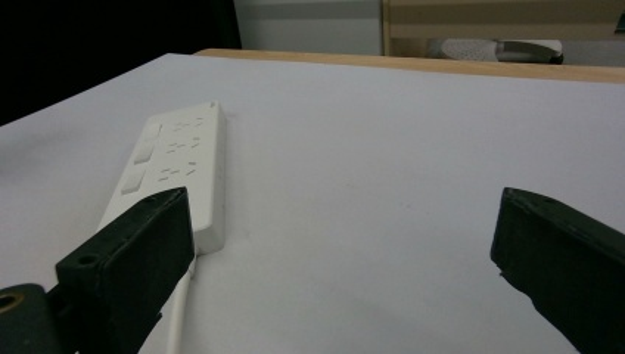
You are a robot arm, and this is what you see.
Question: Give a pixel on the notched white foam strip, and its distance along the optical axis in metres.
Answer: I don't see any notched white foam strip in this image.

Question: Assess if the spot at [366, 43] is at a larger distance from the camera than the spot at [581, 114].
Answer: Yes

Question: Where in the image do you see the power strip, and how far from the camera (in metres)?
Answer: [173, 167], 0.278m

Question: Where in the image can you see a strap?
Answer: This photo doesn't show any strap.

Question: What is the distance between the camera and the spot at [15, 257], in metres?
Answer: 0.254m.

